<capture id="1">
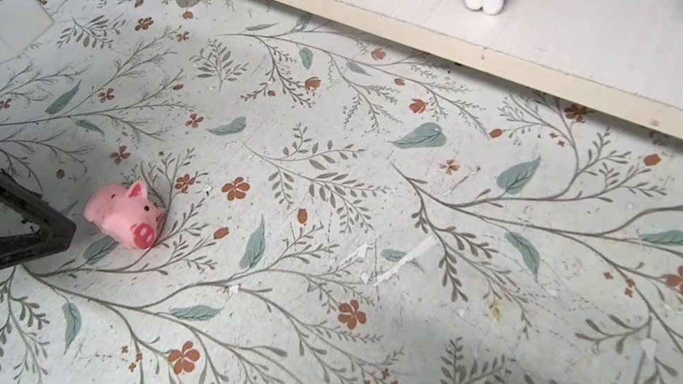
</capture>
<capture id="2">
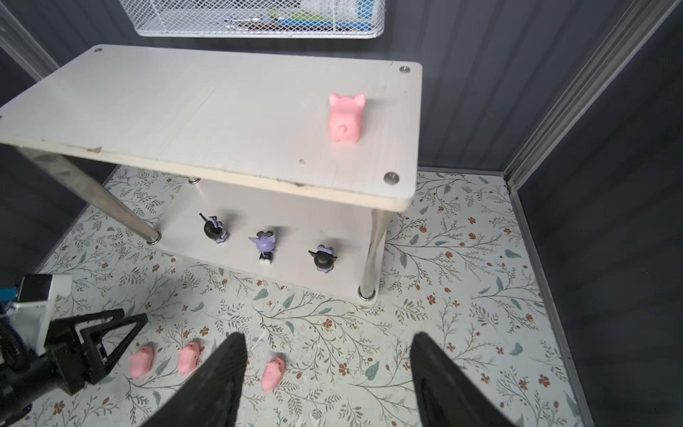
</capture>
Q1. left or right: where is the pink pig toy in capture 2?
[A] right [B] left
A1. B

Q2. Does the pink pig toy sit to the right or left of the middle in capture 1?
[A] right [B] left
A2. B

